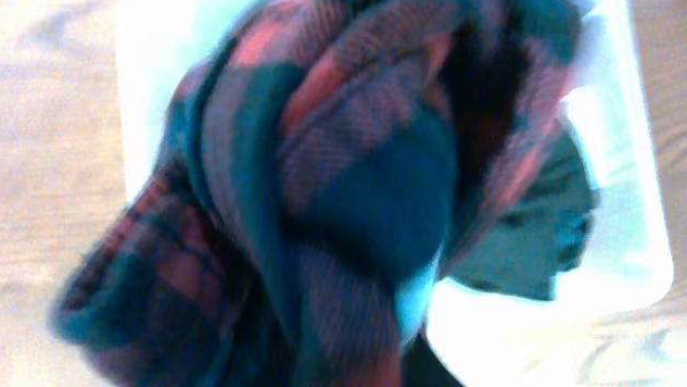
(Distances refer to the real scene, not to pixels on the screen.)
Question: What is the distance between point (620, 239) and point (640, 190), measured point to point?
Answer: 4.4 cm

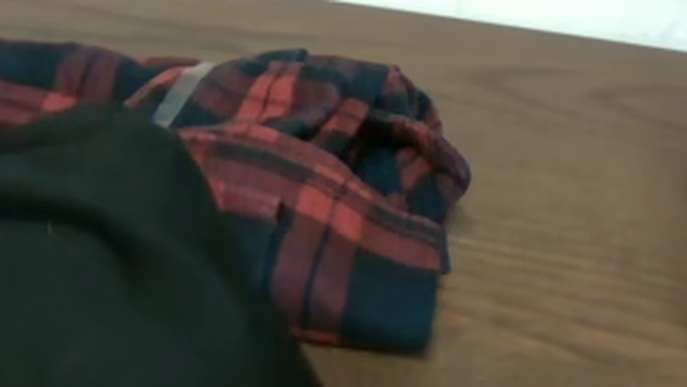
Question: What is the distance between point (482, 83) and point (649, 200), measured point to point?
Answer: 15.8 cm

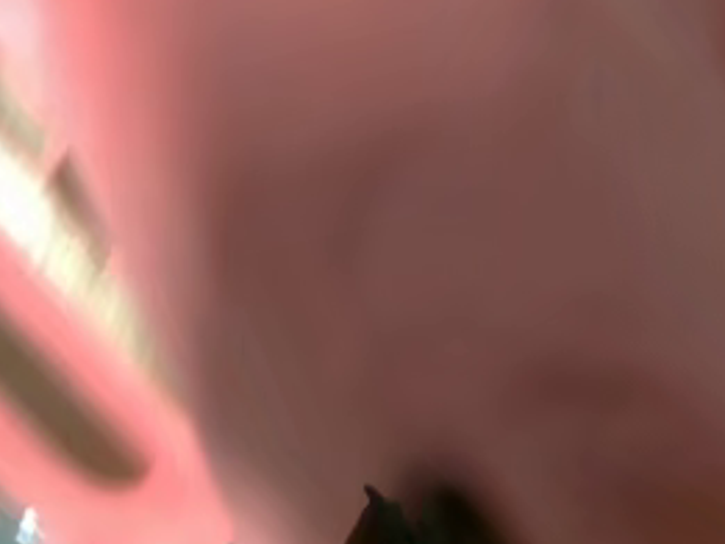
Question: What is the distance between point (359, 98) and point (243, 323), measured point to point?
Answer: 3.7 cm

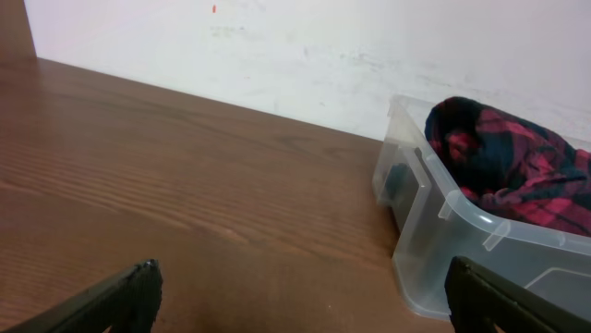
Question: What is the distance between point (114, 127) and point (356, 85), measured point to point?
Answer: 42.4 cm

